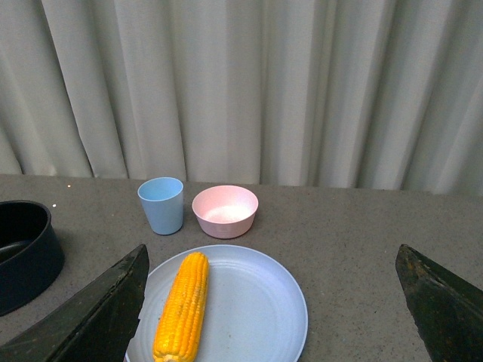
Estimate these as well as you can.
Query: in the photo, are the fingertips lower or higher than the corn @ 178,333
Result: higher
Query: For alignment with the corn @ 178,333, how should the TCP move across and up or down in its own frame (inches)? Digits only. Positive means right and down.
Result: (-3, 9)
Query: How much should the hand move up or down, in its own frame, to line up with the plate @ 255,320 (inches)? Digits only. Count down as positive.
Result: 11
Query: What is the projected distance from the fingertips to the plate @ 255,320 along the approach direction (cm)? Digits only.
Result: 17
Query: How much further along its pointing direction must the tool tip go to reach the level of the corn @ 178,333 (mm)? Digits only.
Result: 121
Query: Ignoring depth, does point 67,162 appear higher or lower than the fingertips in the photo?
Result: higher
